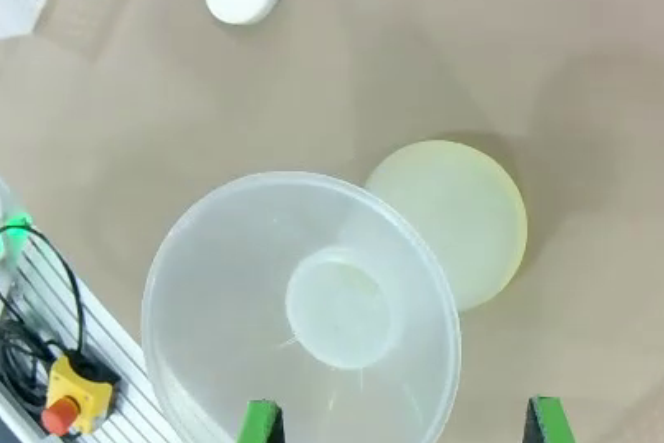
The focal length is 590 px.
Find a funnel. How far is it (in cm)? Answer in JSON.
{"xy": [302, 331], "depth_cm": 22.2}
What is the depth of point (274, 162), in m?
0.392
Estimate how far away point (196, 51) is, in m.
0.389
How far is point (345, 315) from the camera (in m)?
0.215
